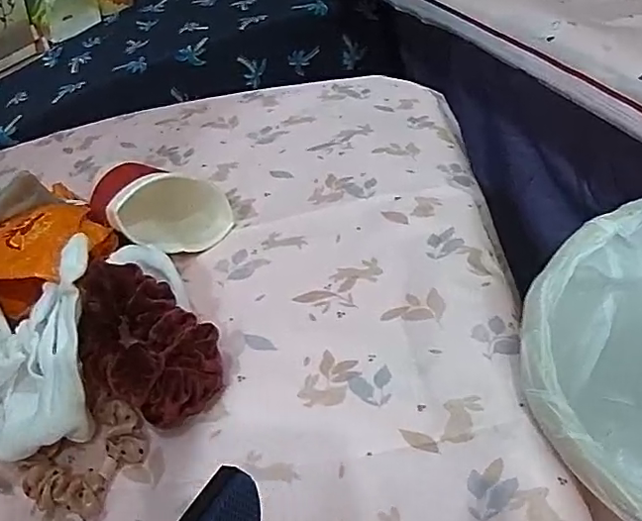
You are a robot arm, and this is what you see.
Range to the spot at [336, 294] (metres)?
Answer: roughly 0.340 m
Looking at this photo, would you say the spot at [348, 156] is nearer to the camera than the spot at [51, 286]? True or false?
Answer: false
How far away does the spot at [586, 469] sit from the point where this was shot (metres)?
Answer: roughly 0.220 m
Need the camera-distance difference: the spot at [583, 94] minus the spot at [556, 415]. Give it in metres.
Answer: roughly 0.214 m
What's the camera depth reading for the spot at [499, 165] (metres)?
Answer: roughly 0.834 m
